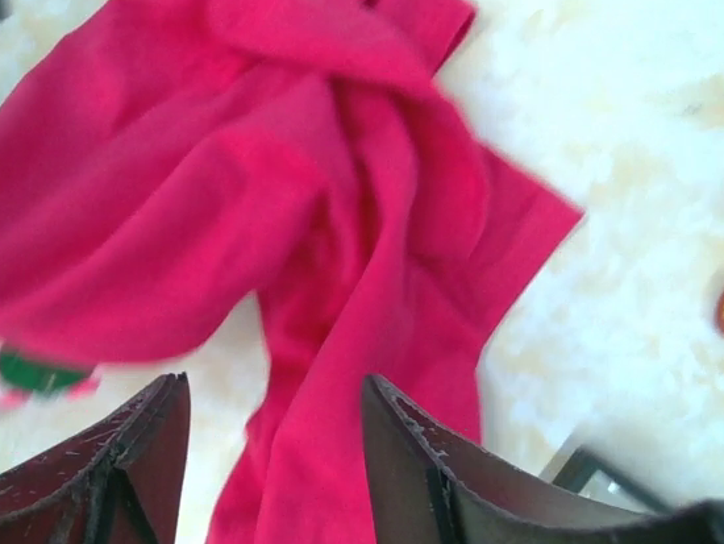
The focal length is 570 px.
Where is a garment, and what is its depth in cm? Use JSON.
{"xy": [229, 152], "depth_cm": 25.0}
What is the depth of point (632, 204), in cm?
28.5
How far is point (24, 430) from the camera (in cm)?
34.5
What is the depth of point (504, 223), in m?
0.29
